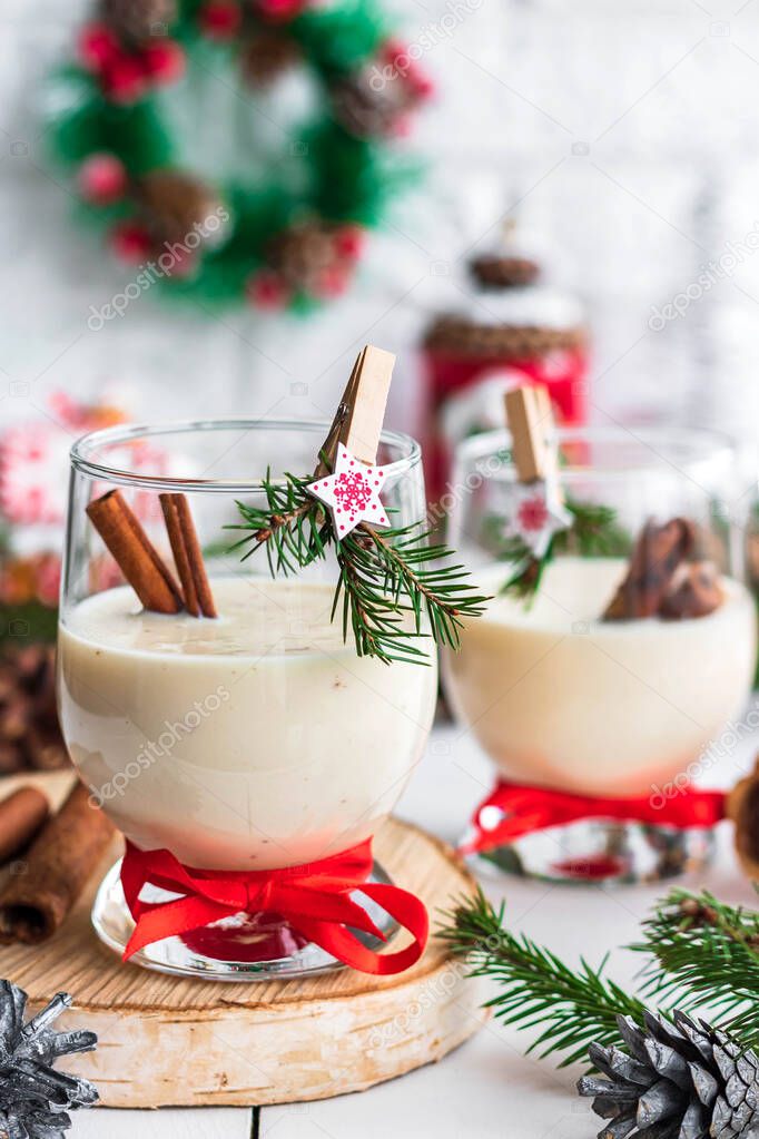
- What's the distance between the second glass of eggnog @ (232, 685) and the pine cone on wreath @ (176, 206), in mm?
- About 410mm
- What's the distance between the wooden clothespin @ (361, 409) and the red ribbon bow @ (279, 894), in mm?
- About 105mm
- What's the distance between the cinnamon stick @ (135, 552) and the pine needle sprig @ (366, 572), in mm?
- About 53mm
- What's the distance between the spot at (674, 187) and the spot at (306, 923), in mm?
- About 503mm
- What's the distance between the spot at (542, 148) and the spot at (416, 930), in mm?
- About 487mm
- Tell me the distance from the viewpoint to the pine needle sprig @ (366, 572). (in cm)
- About 40.4cm
